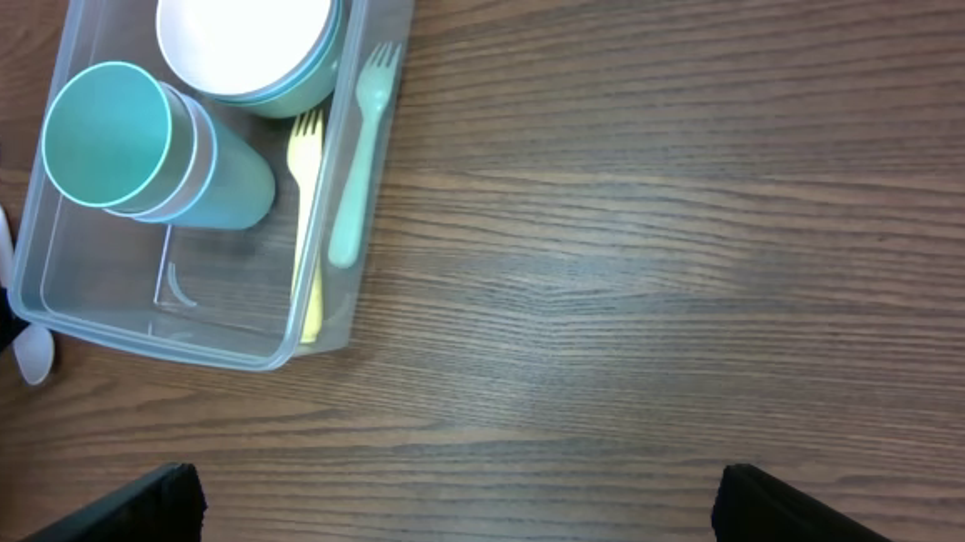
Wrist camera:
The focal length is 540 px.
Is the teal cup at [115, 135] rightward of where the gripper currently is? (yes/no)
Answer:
No.
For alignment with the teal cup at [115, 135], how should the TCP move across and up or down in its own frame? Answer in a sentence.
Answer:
The alignment correction needed for the teal cup at [115, 135] in the gripper frame is 19.3 centimeters left and 2.8 centimeters up.
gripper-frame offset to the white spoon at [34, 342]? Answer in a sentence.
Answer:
Shift 32.1 centimeters left, 13.1 centimeters down and 28.5 centimeters forward.
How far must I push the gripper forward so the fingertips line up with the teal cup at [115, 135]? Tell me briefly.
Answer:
Still 24.5 centimeters.
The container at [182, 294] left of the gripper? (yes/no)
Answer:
Yes.
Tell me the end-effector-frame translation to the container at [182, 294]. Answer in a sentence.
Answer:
Using the gripper's own axes, the move from the fingertips to the container at [182, 294] is 19.9 centimeters left, 9.1 centimeters down and 28.8 centimeters forward.
